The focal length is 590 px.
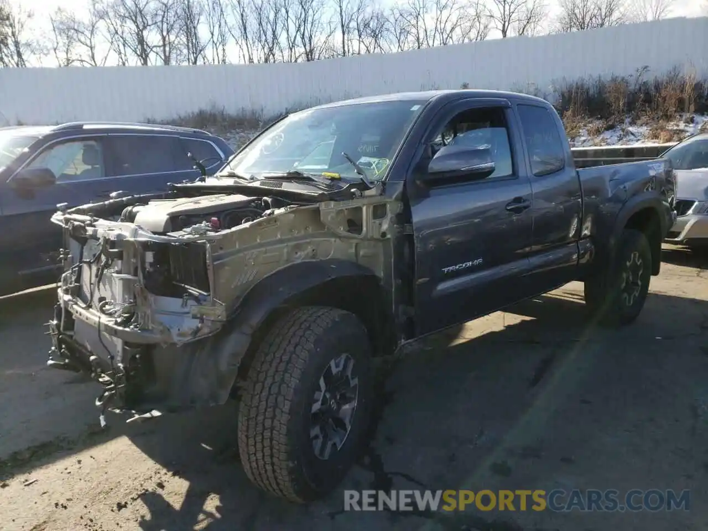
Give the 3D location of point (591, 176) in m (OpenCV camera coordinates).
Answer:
(1.92, -0.72, 4.75)

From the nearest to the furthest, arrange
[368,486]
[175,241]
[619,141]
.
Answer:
[175,241] < [368,486] < [619,141]

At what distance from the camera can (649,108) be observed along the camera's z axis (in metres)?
17.1

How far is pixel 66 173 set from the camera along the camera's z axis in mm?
5871

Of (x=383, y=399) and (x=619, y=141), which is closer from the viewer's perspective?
(x=383, y=399)

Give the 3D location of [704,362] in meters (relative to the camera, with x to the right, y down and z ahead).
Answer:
(2.65, 0.73, 4.44)

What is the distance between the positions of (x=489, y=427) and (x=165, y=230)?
7.15 feet

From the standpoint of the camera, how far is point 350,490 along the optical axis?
2920 millimetres

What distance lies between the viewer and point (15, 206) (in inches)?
210

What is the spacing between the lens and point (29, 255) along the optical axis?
540 cm

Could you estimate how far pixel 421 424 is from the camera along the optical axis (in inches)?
141

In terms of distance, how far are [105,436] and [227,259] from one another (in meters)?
1.71

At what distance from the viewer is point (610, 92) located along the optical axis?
17.5 metres

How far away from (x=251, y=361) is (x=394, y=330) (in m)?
0.85

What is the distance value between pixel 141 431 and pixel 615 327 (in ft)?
13.1

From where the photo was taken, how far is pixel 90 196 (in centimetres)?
589

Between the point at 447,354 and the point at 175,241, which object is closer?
the point at 175,241

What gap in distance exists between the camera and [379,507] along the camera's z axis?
9.15ft

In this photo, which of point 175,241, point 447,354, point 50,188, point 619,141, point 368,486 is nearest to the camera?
point 175,241

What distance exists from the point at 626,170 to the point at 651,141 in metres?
11.7

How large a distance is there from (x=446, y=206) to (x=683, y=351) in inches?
102

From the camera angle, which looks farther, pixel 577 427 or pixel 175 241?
pixel 577 427

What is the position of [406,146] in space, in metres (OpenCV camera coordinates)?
(0.30, -0.69, 3.38)
